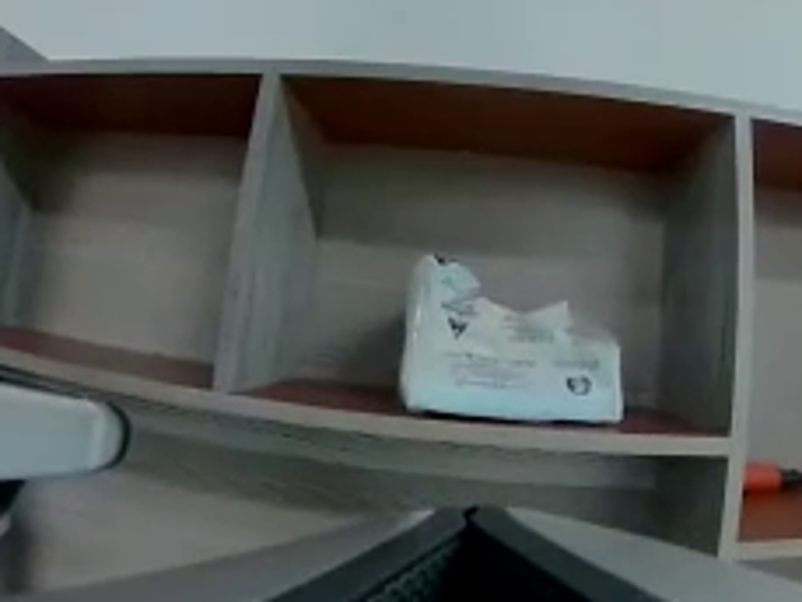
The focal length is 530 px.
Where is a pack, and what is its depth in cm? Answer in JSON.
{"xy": [509, 348], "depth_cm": 31.9}
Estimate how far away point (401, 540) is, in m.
0.10
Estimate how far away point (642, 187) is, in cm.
44.5
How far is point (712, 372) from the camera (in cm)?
32.2
